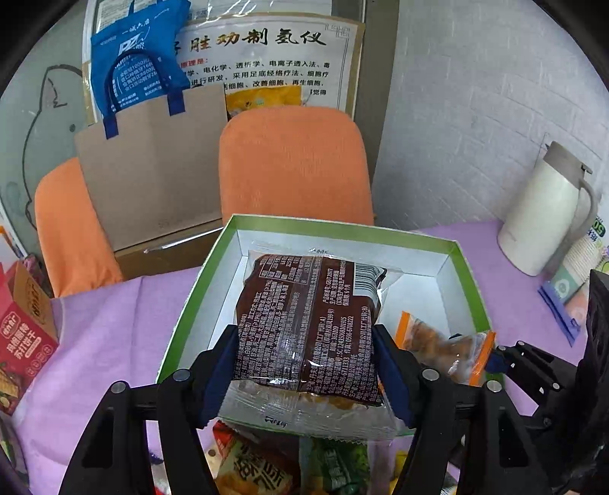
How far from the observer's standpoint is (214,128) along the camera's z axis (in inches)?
17.77

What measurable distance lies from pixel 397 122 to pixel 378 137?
126mm

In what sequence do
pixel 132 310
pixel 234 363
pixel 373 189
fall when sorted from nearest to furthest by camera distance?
pixel 234 363
pixel 132 310
pixel 373 189

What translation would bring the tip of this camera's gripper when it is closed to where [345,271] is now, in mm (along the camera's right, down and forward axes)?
(24, -32, 5)

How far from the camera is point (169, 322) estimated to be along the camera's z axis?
0.22 metres

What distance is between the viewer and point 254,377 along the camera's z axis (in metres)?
0.09

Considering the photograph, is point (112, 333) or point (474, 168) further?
point (474, 168)

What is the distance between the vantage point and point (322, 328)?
0.347ft

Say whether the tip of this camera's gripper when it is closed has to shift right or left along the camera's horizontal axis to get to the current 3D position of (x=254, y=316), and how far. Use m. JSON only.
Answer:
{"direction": "left", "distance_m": 0.024}

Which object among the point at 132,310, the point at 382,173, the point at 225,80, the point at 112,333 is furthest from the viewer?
the point at 382,173

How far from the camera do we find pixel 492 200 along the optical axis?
433 mm

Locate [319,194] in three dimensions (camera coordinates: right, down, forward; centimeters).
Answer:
(3.3, -16.4, 51.3)

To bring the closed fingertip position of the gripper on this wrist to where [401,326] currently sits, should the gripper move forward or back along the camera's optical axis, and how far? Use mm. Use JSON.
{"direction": "forward", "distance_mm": 44}

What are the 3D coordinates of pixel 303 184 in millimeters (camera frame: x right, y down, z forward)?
(-3, -182, 492)

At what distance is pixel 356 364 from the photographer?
0.308ft

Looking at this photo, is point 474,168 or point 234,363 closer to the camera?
point 234,363

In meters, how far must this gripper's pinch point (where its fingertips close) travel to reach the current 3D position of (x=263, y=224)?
0.15

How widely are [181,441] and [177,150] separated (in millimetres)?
580

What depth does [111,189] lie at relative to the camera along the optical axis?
1.353ft

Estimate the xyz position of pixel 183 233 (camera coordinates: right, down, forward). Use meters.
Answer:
(-0.331, -0.090, 0.573)

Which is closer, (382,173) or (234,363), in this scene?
(234,363)

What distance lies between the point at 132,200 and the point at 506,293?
2.645 ft

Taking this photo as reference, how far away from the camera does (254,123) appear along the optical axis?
1.341 ft

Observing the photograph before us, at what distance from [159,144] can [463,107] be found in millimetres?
779

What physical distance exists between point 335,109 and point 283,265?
0.49 metres

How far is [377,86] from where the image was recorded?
64.1 cm

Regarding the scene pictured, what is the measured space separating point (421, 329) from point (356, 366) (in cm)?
9.7
